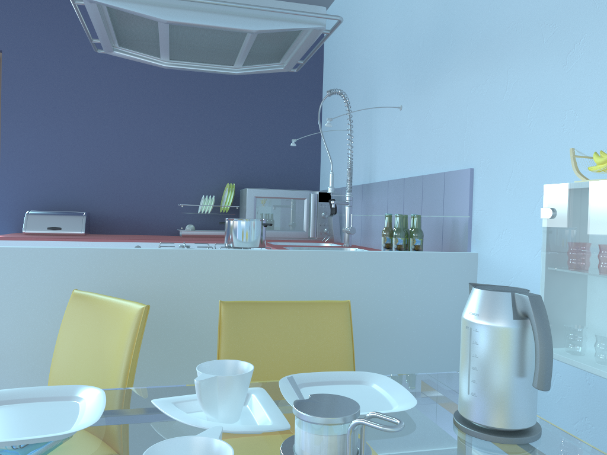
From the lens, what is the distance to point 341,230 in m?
3.51

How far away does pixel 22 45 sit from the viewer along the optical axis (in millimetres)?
3560

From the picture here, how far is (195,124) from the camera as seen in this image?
12.6 ft

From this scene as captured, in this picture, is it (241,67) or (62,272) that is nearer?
(62,272)

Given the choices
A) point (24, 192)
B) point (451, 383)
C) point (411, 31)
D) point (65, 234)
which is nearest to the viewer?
point (451, 383)

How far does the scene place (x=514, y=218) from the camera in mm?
1768

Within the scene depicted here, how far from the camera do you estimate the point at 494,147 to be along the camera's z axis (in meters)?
1.89

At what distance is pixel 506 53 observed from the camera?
1830 millimetres

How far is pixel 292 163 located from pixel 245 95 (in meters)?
0.62

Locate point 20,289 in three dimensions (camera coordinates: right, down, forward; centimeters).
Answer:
(-86, 19, 159)

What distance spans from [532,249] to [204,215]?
265 centimetres

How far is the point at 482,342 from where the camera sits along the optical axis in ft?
2.61

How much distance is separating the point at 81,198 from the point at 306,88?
184cm

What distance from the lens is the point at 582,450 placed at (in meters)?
0.76

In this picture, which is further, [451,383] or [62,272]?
[62,272]

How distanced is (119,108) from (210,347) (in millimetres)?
2542

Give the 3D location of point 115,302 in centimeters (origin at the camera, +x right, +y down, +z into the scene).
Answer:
(-47, 19, 132)

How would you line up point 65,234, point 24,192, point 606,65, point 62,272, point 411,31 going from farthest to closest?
point 24,192, point 65,234, point 411,31, point 62,272, point 606,65

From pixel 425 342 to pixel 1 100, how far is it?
3.22 m

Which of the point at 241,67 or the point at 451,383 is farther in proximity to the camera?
the point at 241,67

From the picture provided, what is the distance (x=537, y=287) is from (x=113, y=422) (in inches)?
52.3

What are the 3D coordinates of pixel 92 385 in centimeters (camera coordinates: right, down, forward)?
(-51, 39, 128)

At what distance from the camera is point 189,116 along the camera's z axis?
3840mm
